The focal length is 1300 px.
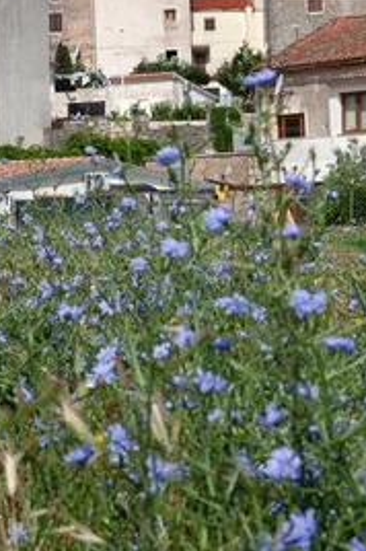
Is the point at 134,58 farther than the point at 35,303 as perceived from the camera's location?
Yes

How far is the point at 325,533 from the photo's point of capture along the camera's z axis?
2.09 metres

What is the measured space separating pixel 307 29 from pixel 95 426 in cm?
6555

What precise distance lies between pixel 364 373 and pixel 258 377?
0.58 meters

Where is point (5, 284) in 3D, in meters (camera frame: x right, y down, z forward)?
(-0.64, 0.03, 4.69)

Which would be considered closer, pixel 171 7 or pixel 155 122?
pixel 155 122

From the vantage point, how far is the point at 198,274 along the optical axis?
328cm

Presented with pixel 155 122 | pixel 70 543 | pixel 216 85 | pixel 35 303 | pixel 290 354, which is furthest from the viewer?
pixel 216 85

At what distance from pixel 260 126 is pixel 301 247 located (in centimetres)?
47

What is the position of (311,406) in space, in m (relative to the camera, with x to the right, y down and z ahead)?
(0.21, 0.21, 2.13)

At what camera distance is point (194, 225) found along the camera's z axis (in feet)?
9.30

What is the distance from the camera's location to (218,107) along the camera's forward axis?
54167mm

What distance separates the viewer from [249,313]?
3.01 meters

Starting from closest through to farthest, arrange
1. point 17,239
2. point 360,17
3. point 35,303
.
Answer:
point 35,303
point 17,239
point 360,17

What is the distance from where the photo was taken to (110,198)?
7.03 metres

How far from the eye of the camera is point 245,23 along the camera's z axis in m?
75.0

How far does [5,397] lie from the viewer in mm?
4295

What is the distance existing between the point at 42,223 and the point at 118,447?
13.3 feet

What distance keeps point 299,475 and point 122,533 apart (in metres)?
0.50

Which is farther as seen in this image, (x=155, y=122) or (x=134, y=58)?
(x=134, y=58)

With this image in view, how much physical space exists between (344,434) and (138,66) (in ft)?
231

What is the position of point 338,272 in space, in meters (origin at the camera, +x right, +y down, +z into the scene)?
(0.57, -0.01, 4.75)

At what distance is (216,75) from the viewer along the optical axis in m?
72.6
